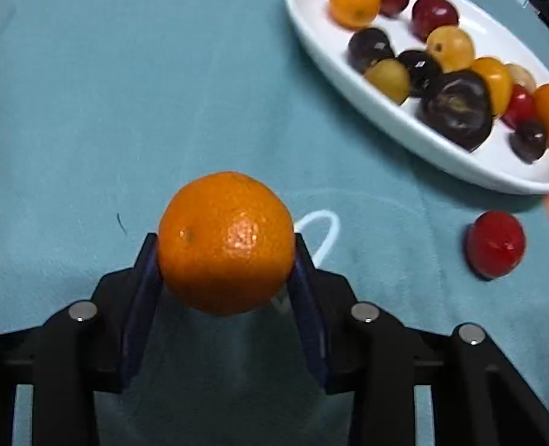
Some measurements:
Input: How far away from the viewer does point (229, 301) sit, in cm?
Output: 10.2
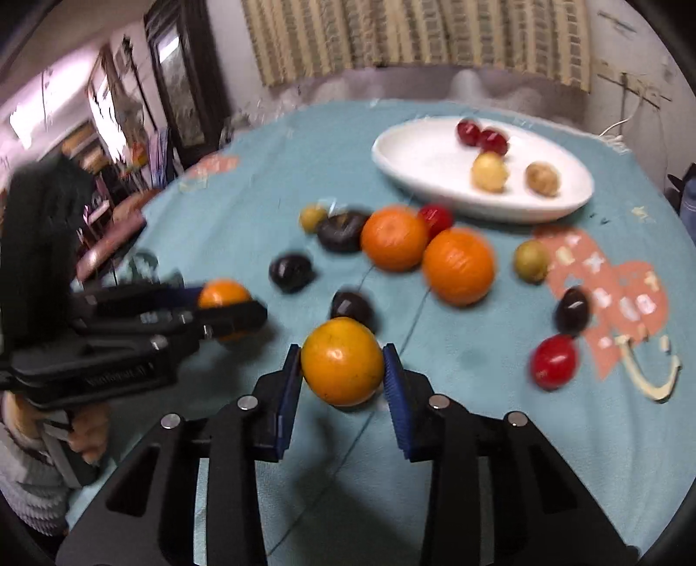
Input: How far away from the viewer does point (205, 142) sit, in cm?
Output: 132.9
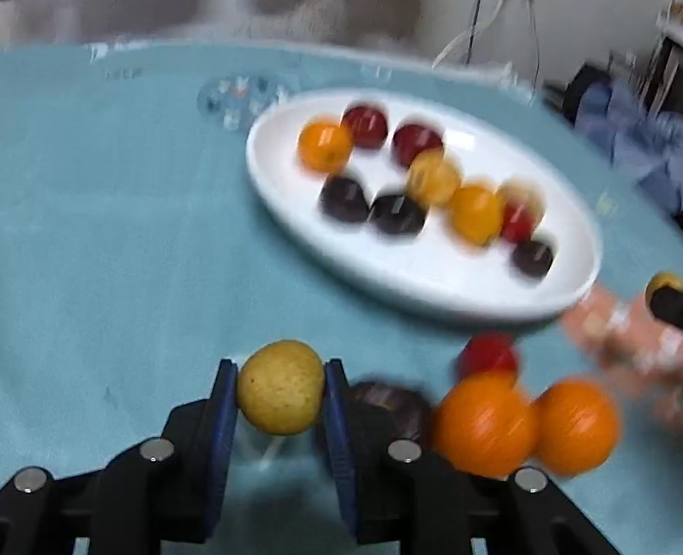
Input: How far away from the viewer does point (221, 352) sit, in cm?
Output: 17.6
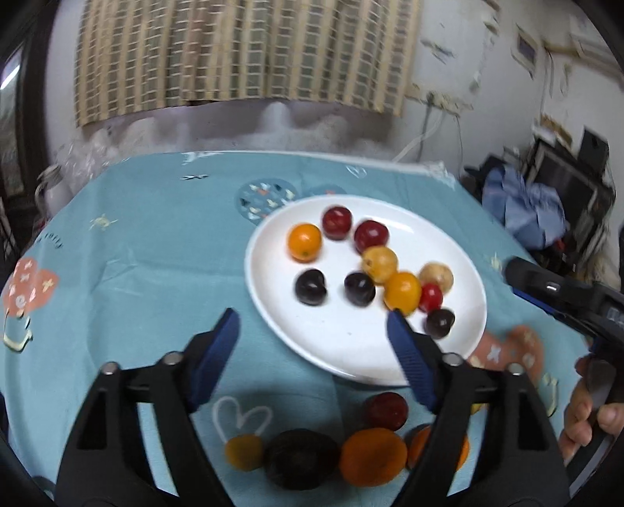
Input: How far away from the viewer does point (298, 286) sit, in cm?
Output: 20.4
